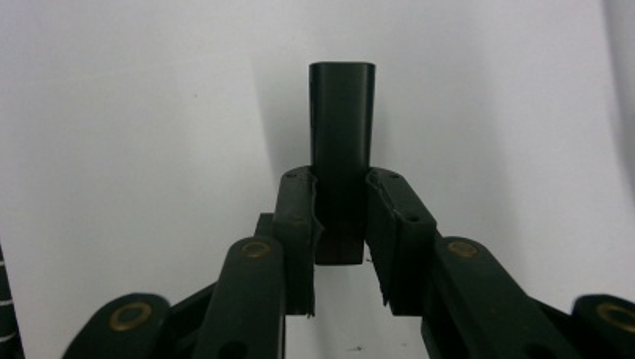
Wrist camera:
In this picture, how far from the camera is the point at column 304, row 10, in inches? About 5.1 inches.
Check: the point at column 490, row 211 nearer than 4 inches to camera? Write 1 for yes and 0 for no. 0
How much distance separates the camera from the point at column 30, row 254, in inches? Roughly 4.9 inches from the viewpoint.
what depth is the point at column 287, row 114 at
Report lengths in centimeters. 13.0 centimeters.
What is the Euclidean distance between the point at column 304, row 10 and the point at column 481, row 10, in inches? Close to 2.7 inches.
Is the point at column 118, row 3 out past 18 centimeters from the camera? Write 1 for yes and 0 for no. 0
